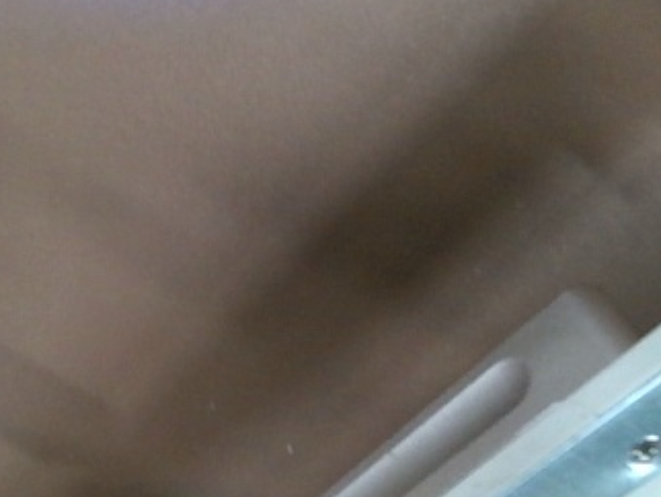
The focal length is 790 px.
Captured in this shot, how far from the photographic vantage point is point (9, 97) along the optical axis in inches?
5.75

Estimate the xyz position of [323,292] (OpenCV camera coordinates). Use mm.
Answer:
(-2, 10, 178)

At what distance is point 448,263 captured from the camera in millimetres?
180

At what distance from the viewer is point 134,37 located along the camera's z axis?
14.6 centimetres

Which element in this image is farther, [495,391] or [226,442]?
[226,442]

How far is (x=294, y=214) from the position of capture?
16.7cm

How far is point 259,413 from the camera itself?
19.0 centimetres

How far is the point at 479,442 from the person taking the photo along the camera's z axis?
0.496ft

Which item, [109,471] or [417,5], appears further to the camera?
[109,471]

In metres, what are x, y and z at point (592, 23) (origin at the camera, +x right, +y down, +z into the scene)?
(0.049, -0.042, 0.160)

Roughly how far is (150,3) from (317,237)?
58 millimetres

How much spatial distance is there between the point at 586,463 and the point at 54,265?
109 millimetres

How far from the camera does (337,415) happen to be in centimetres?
19.5

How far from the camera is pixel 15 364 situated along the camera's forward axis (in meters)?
0.172

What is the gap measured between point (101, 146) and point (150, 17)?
26 millimetres

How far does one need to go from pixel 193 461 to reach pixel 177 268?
0.056 metres

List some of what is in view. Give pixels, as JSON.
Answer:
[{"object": "silver bar handle", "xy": [444, 459]}]

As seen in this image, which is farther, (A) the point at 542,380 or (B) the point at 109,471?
(B) the point at 109,471
